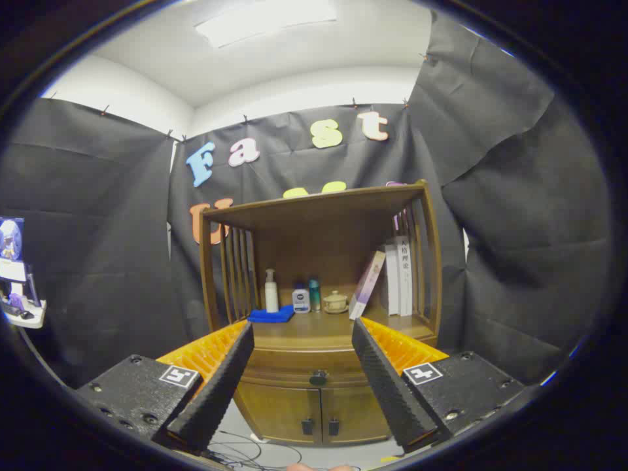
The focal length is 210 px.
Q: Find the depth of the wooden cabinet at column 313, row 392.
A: 35.7 cm
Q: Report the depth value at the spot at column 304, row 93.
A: 178.3 cm
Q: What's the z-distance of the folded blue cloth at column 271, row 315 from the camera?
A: 63.0 cm
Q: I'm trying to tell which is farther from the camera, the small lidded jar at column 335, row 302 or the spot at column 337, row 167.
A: The spot at column 337, row 167
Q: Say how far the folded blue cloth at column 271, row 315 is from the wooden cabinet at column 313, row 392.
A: 33.3 cm
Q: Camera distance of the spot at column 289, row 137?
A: 141.5 cm
